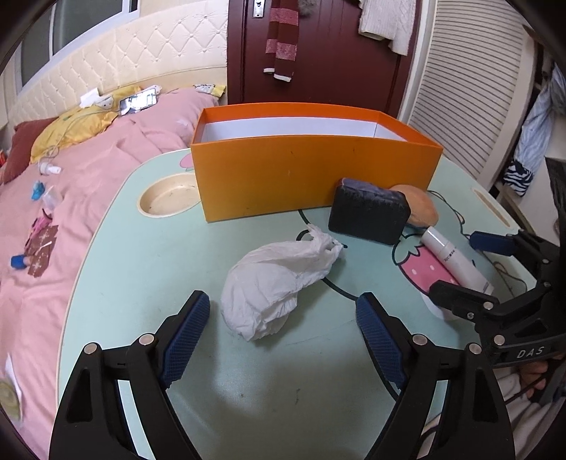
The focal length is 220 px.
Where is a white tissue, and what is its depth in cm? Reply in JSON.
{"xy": [262, 286], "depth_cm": 9.5}
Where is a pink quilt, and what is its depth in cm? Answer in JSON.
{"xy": [116, 155], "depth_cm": 34.1}
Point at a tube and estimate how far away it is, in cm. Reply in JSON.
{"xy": [451, 257], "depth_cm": 13.4}
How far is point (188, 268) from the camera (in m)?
0.14
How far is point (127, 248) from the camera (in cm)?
14.5
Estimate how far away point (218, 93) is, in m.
0.69
